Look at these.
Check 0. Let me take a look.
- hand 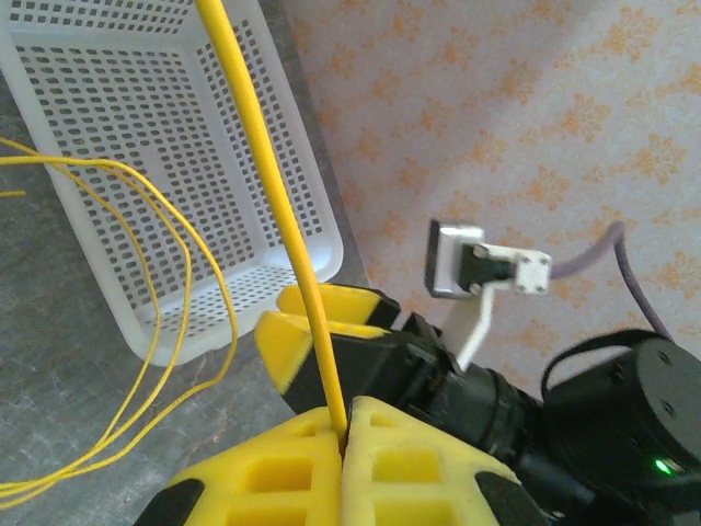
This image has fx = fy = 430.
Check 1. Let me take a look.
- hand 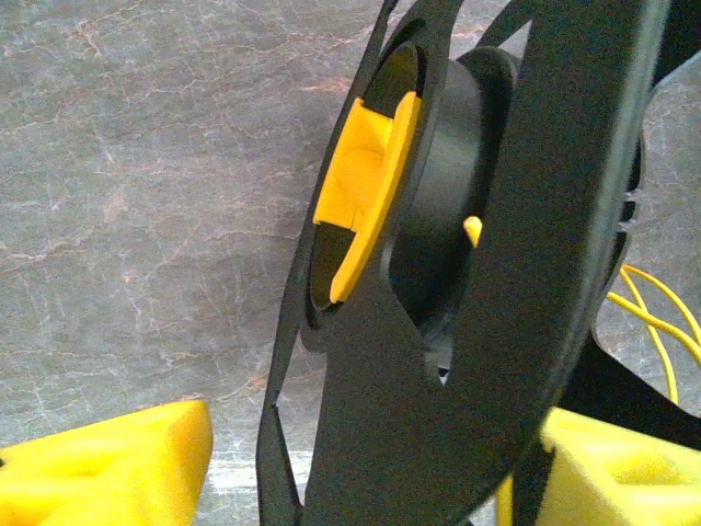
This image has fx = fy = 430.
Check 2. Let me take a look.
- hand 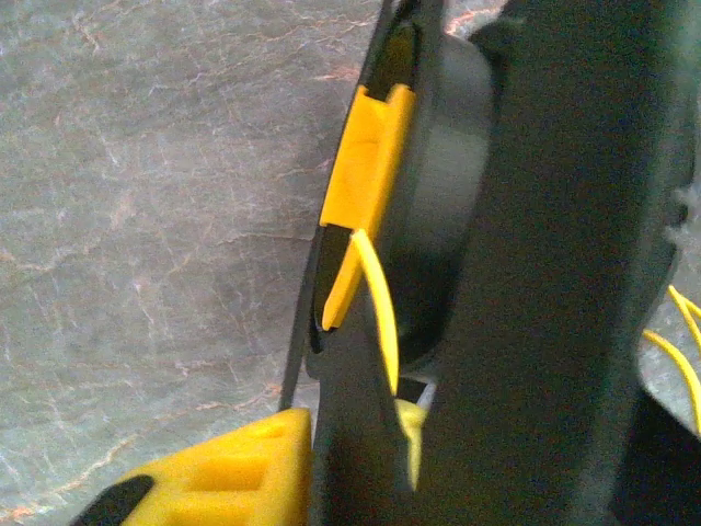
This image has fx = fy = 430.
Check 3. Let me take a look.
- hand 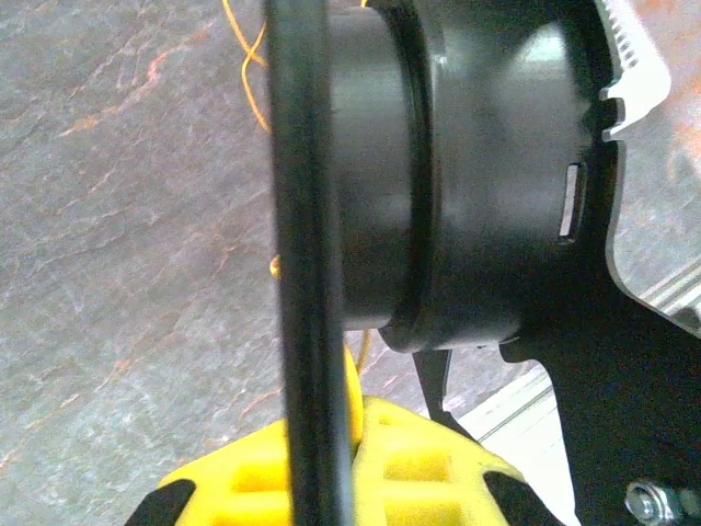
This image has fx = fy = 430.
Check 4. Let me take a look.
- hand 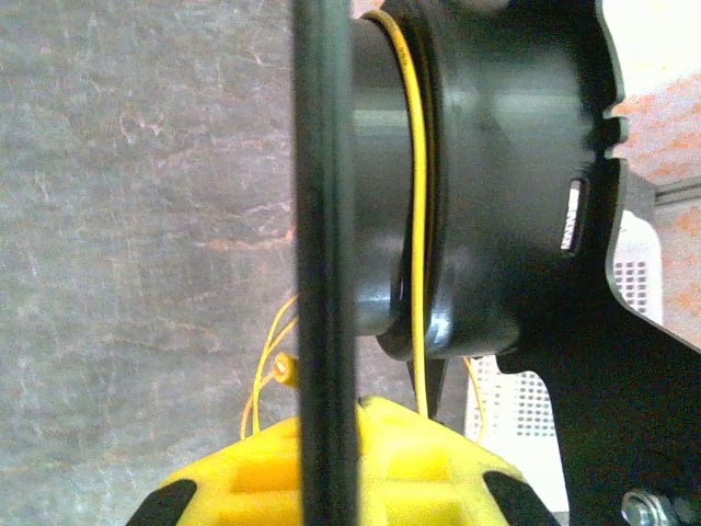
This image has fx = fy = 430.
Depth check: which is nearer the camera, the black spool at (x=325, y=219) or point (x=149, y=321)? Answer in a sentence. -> The black spool at (x=325, y=219) is in front.
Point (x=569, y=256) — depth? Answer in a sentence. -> It's roughly 10.0 centimeters from the lens.
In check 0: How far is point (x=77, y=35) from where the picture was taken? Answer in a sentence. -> Its depth is about 41.0 centimeters.
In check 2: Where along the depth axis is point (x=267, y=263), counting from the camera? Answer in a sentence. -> I'd say 27.3 centimeters.
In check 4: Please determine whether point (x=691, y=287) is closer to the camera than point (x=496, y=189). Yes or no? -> no
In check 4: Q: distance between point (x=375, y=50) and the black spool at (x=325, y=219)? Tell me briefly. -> Best guess: 6.7 centimeters.
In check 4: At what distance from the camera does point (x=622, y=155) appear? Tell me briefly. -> Estimated at 72.4 centimeters.
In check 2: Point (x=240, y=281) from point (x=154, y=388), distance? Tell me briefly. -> Around 8.4 centimeters, point to point.
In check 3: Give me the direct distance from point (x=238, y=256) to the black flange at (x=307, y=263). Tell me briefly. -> About 35.9 centimeters.
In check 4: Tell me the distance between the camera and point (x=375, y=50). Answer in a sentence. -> The camera is 9.3 centimeters from point (x=375, y=50).
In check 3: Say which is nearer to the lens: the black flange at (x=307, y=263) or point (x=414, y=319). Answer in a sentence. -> The black flange at (x=307, y=263) is closer to the camera.
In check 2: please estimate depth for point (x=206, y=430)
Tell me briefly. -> Roughly 27.1 centimeters.
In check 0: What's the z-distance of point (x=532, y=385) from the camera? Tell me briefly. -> About 66.5 centimeters from the camera.
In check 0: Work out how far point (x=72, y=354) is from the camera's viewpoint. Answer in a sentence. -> I'd estimate 37.6 centimeters.
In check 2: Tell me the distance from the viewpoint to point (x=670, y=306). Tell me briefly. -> Looks like 33.9 centimeters.
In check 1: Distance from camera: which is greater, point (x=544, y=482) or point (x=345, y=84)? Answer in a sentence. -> That's point (x=345, y=84).
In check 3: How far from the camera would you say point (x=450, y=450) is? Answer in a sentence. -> It's 6.8 centimeters away.
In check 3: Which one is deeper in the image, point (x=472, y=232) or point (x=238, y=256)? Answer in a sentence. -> Point (x=238, y=256) is the farther one.
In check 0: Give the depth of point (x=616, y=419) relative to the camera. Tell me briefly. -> Depth: 18.1 centimeters.
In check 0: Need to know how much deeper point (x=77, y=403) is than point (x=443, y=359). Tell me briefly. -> Around 15.5 centimeters, I think.
